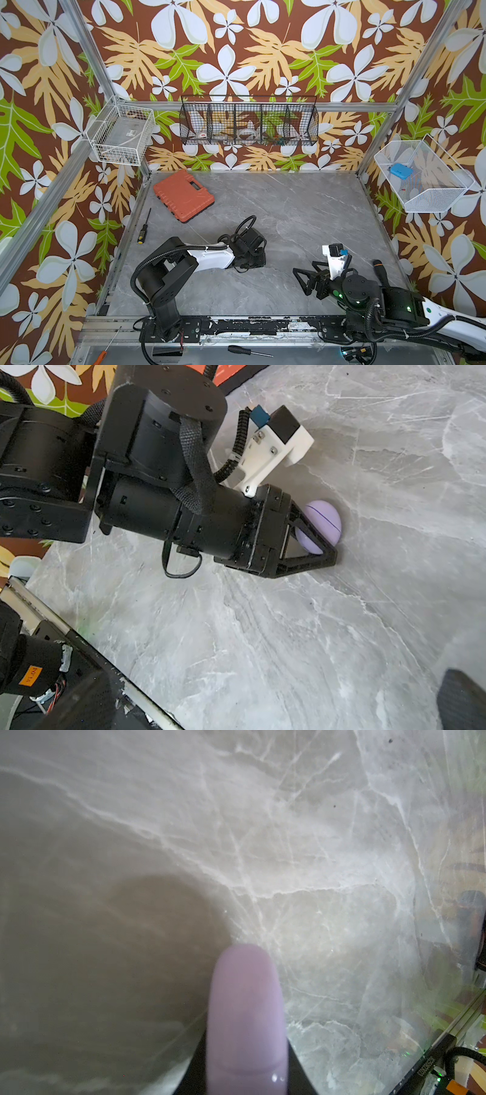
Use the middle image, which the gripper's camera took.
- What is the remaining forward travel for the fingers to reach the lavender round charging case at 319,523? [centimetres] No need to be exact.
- 23 cm
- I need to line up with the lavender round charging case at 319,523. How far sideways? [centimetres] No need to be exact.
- 5 cm right
